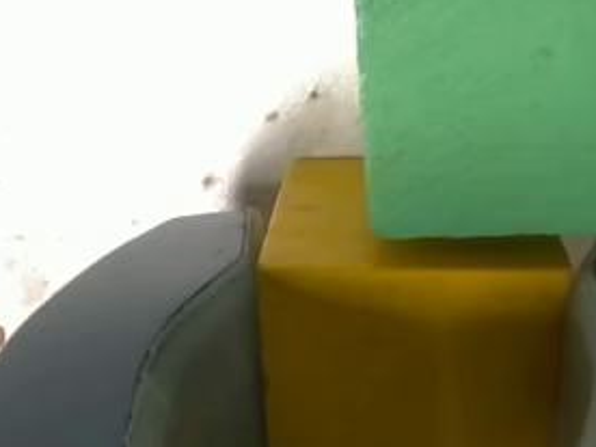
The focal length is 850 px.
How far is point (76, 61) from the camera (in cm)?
14.2
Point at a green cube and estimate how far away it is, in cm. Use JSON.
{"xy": [551, 1], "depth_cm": 8.8}
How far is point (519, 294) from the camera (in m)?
0.102
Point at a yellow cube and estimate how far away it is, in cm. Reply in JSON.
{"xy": [411, 353], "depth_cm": 10.7}
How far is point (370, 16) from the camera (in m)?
0.092
